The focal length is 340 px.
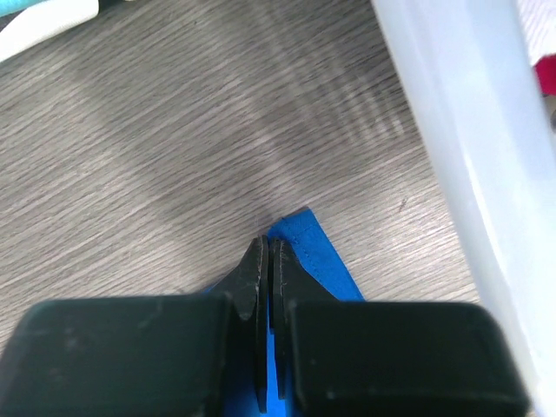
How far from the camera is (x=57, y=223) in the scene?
151 mm

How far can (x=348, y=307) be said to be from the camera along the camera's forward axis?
3.4cm

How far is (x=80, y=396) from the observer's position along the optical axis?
0.095 feet

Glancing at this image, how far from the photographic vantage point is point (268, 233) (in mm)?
151

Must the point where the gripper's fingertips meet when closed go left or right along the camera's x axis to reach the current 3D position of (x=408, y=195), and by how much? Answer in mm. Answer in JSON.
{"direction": "right", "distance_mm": 59}

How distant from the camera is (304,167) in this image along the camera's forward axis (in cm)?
14.5

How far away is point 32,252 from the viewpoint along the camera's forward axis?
0.154 m

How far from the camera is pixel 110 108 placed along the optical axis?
5.46 inches

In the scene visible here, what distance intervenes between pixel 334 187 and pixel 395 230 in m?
0.035

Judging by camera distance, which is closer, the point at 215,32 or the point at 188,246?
the point at 215,32

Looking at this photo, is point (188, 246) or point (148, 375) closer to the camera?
point (148, 375)

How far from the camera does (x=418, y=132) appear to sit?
0.141 m

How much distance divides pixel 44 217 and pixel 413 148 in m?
0.164

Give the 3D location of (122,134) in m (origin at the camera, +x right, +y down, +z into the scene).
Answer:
(-0.065, -0.031, 0.141)

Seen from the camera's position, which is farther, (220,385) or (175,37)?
(175,37)

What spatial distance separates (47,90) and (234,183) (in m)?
0.084

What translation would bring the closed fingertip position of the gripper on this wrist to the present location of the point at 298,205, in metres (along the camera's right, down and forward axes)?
(0.011, -0.019, -0.001)

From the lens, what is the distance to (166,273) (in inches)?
6.16

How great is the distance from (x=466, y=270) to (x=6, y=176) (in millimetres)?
210

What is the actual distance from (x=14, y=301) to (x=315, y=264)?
14.4 centimetres

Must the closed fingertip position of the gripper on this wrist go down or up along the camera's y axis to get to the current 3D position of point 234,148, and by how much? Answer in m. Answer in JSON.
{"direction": "up", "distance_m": 0.043}

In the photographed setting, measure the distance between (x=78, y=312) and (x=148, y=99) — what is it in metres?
0.122

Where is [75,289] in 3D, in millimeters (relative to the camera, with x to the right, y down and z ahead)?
(-96, 38, 159)

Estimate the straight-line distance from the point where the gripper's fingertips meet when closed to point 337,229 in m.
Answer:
0.030

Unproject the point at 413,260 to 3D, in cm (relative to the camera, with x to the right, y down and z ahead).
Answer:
(6.2, 2.4, 15.5)
